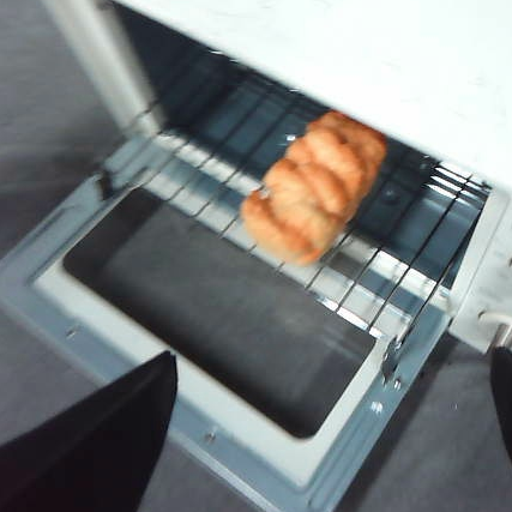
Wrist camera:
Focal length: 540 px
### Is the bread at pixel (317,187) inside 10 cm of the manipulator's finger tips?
No.

